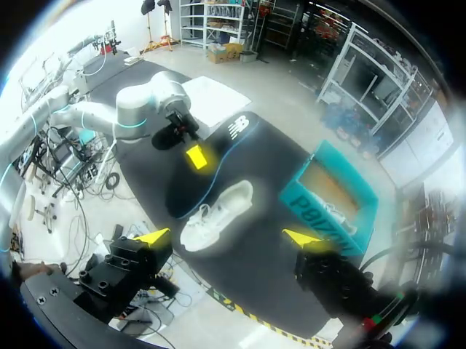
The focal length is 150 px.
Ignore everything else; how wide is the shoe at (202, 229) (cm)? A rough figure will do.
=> 9 centimeters.
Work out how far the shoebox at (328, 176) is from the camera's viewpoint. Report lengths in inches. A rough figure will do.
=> 25 inches.
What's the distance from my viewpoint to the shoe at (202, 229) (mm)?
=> 420 millimeters.
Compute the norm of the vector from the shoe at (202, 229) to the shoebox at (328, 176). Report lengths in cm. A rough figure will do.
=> 61 centimeters.
